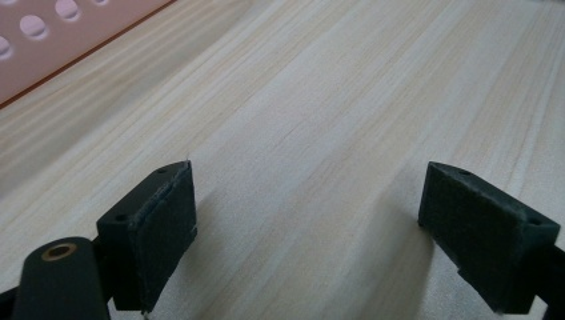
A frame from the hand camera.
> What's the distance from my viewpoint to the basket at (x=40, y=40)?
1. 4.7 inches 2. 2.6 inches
1
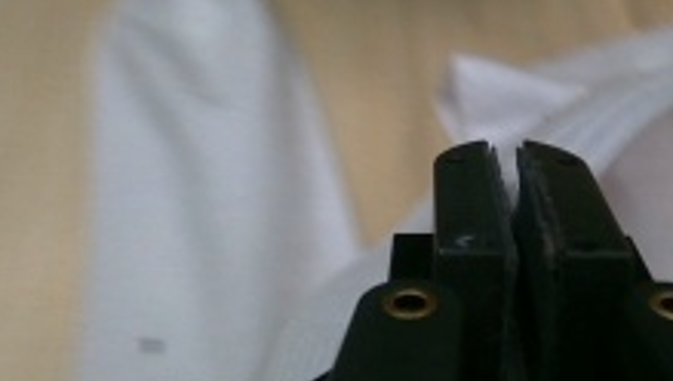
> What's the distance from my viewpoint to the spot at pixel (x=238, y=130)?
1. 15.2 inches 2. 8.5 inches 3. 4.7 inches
2
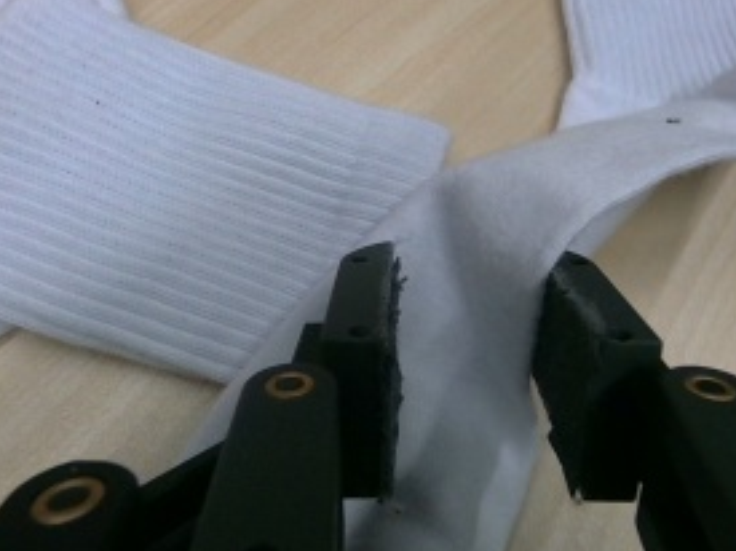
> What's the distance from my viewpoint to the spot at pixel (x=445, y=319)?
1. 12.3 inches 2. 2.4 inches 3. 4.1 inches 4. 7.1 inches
3
